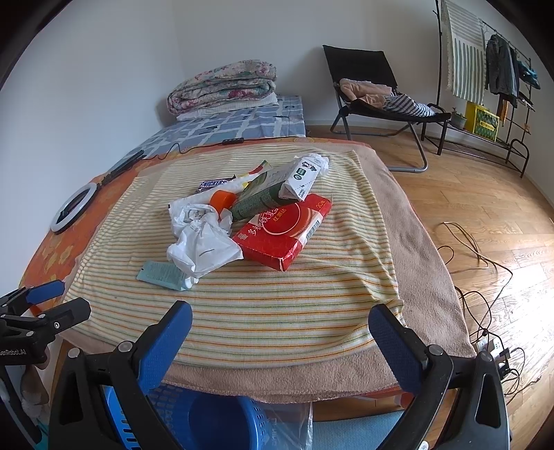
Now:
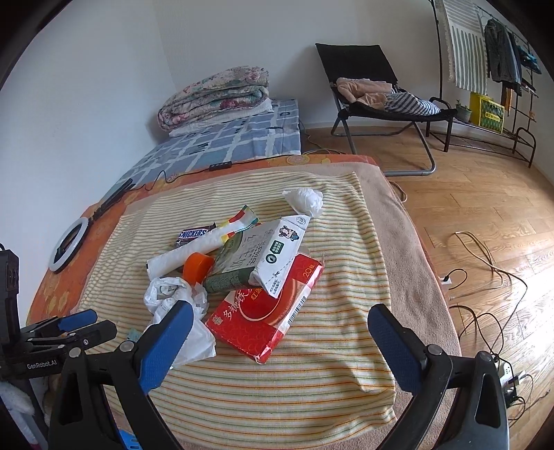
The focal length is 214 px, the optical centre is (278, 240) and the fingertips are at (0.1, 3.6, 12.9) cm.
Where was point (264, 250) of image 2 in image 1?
[292, 172]
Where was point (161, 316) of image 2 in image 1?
[187, 234]
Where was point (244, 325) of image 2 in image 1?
[268, 238]
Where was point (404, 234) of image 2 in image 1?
[396, 196]
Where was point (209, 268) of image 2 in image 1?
[234, 201]
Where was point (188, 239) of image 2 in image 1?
[209, 187]
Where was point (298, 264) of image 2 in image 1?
[311, 199]
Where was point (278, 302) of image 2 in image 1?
[297, 222]
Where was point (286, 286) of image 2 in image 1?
[302, 212]
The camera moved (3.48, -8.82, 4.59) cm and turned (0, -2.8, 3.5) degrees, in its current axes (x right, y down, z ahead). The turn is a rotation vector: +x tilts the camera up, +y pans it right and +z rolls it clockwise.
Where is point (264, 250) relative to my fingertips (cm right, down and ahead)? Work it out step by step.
Match in image 1: (292, 172)
Lens distortion: small
Without the rotation = (292, 172) rotated by (0, 2.8, -3.5) degrees = (298, 171)
Parallax in y = 171 - 250 = -79 px
Pixels from centre = 171 - 240 = -69 px
Depth = (focal length * move down - pixels from centre * move ahead) / parallax = (214 * (-8.82) - (-69) * 4.59) / (-79) = (-1887.48 - (-316.71)) / (-79) = -1570.77 / (-79) = 19.9 cm
Right of the camera = (x - centre x) * depth / focal length = (264 - 278) * 19.9 / 214 = -1.3 cm
Down from the camera = (y - centre y) * depth / focal length = (250 - 240) * 19.9 / 214 = 0.9 cm
Offset = (right, down, depth) - fingertips = (-1.3, 0.9, 19.9) - (0.1, 3.6, 12.9) = (-1.4, -2.7, 7.0) cm
If I closed now, would that point be between the fingertips? no
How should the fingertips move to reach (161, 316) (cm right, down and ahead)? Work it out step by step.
Match in image 1: (187, 234)
Lens distortion: too large to triangulate
Depth ~ 21.0 cm
Right of the camera ~ -13.7 cm
Down from the camera ~ 8.8 cm
Offset = (right, down, depth) - fingertips = (-13.7, 8.8, 21.0) - (0.1, 3.6, 12.9) = (-13.8, 5.2, 8.1) cm
If I closed now, would that point be between the fingertips? no
